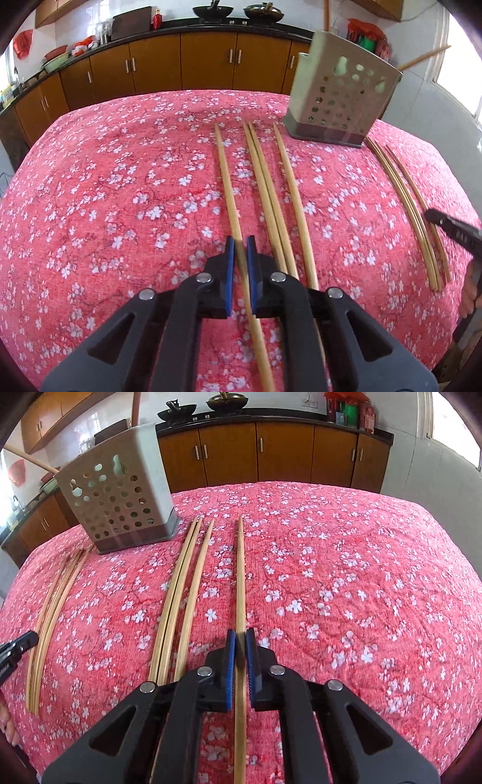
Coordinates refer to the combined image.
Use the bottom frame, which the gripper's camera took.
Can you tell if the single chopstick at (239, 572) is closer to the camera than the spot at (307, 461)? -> yes
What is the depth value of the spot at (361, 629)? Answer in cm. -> Estimated at 12.0 centimeters.
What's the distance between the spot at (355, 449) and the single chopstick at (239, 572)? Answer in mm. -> 1576 millimeters or so.
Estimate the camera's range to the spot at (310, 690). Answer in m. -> Depth: 0.067 meters.
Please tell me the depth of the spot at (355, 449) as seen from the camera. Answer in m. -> Approximately 0.921 meters.
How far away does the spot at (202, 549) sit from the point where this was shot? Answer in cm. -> 18.4 centimeters from the camera.
